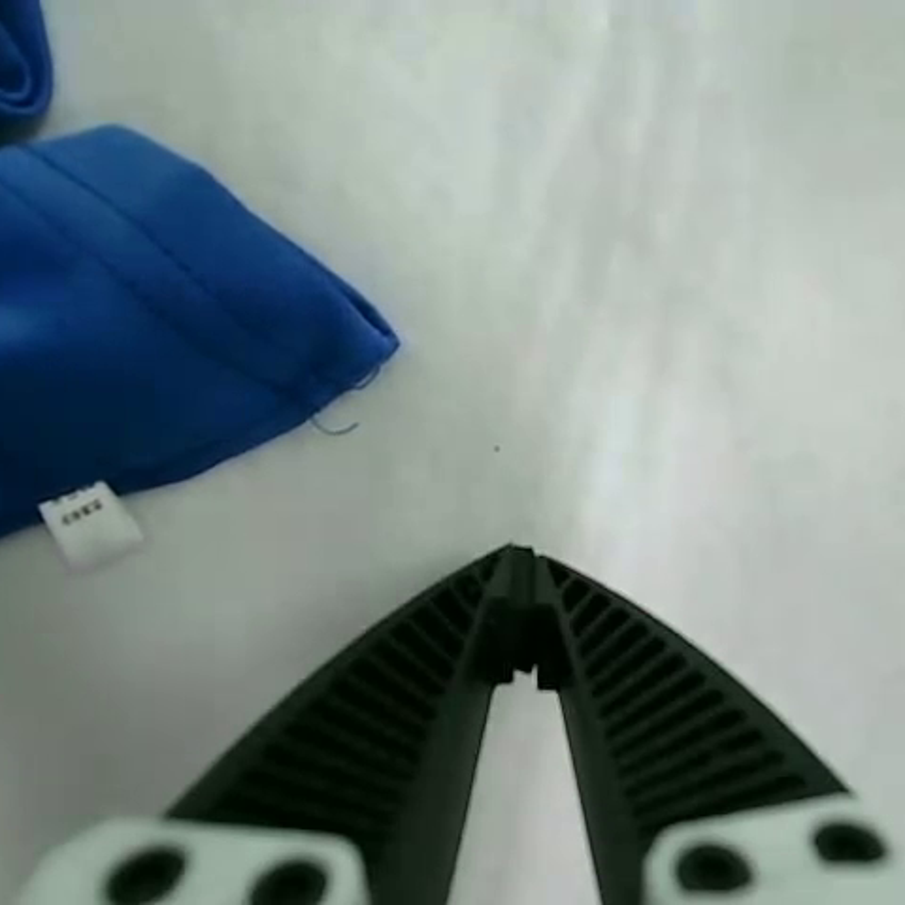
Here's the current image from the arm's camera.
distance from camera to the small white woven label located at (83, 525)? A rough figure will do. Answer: 14 cm
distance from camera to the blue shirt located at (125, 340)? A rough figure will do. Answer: 11 cm
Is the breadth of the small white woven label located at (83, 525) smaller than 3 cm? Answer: Yes
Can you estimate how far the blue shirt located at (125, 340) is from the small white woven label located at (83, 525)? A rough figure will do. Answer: 5 cm
